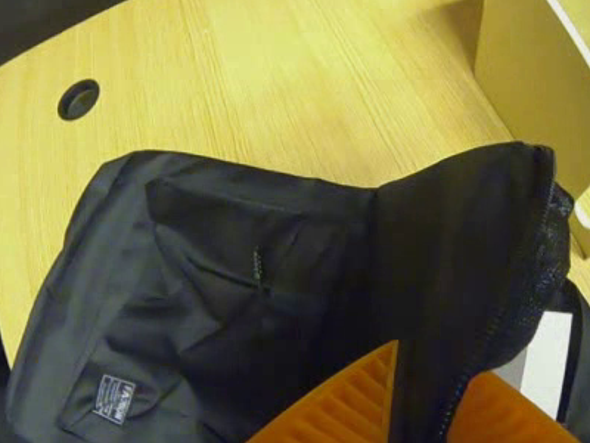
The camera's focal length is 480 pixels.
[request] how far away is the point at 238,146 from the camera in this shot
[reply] 43.1 centimeters
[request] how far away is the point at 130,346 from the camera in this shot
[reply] 32.6 centimeters
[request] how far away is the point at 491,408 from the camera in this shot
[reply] 9.9 centimeters
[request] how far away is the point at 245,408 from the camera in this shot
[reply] 30.5 centimeters
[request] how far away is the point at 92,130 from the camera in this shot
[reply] 49.2 centimeters
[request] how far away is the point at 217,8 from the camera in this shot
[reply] 50.4 centimeters
